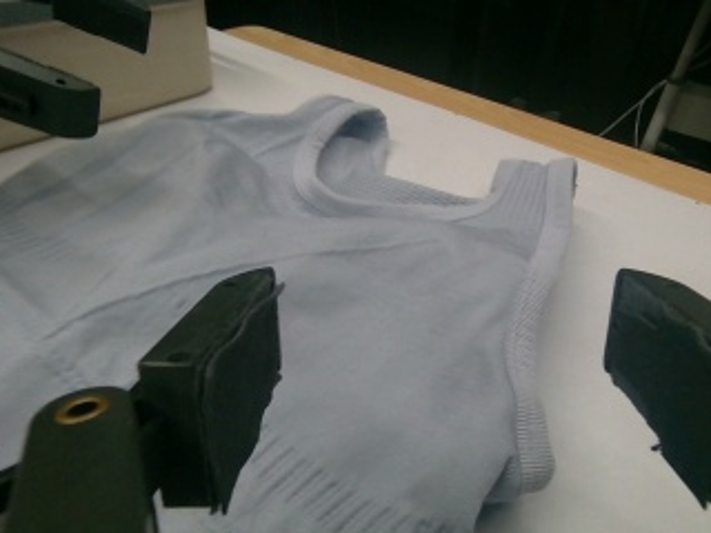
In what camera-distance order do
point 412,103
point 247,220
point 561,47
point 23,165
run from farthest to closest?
1. point 561,47
2. point 412,103
3. point 23,165
4. point 247,220

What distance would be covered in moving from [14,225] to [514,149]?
314mm

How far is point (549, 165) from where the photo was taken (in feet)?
0.857

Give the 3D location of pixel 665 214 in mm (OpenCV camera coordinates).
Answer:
(202, -34, 296)

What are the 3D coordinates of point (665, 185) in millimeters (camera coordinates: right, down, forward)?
(248, -65, 364)

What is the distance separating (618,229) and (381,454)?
21.7 centimetres

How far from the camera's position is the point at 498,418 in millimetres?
146

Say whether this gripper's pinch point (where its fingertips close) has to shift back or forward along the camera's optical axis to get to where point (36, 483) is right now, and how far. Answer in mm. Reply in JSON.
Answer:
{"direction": "back", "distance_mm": 58}

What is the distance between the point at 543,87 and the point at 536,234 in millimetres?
1874

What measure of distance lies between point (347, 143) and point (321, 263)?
0.168 m

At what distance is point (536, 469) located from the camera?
0.139 metres

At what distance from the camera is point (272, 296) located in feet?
0.290

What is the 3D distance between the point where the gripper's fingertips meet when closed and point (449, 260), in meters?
0.085

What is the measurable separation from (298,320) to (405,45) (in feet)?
5.008

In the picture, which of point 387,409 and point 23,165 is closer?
point 387,409

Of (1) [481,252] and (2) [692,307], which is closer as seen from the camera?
(2) [692,307]

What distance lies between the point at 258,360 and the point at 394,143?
1.010ft

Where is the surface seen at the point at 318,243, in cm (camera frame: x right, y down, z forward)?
(-1.5, -1.0, 20.3)

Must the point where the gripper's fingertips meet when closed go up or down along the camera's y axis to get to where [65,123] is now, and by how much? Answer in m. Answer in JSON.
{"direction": "up", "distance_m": 0.057}

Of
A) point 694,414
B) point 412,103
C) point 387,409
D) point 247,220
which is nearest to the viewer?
point 694,414

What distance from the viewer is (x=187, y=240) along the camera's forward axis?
20.4 centimetres

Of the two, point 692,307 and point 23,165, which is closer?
point 692,307

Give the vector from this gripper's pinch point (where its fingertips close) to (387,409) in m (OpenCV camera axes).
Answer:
(-0.008, 0.042, 0.053)

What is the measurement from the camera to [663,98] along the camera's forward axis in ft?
4.492

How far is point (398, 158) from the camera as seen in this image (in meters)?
0.348

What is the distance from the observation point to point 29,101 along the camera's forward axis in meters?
0.173

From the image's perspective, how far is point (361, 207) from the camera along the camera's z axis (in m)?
0.247
